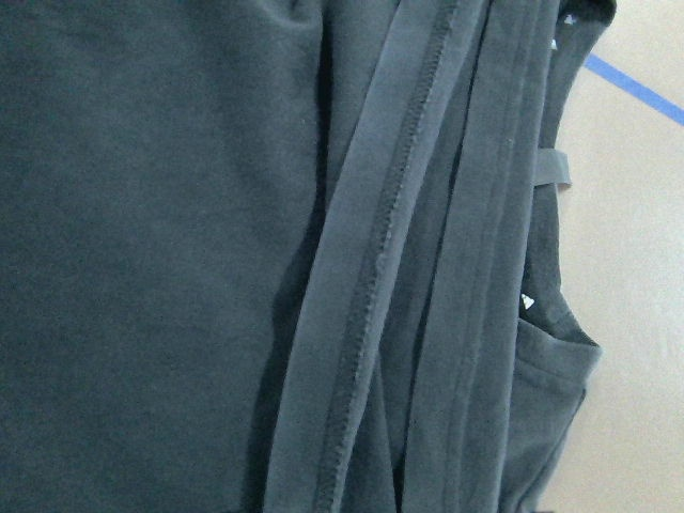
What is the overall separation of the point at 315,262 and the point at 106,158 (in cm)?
7.3

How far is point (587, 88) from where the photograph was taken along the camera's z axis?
26.0cm

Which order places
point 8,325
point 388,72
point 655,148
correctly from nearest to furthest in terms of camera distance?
point 8,325 → point 388,72 → point 655,148

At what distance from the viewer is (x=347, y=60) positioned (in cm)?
17.8

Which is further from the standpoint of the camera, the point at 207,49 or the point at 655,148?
the point at 655,148

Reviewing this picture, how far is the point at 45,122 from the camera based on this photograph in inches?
5.80

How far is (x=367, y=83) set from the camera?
0.179 metres

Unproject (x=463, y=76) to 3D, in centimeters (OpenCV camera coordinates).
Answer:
(5.0, -7.4, 20.5)

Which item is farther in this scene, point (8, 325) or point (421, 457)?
point (421, 457)

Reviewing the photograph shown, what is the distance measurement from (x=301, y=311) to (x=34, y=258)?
0.081 metres

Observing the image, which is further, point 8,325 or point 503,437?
point 503,437

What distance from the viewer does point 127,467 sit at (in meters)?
0.145

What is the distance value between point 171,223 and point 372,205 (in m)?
0.067

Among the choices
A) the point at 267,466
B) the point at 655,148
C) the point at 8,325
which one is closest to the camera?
the point at 8,325

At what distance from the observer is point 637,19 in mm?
285

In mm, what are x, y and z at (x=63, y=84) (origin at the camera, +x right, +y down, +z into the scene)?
(-85, -52, 150)

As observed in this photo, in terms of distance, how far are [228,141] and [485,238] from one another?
10.1cm

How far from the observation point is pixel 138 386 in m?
0.148

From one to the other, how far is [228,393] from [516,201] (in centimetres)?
13.0

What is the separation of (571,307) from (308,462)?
148 millimetres

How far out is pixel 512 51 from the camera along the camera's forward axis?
21.3cm

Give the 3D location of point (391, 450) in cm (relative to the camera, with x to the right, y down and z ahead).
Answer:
(1.7, 7.0, 17.7)

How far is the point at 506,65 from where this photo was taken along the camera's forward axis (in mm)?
211
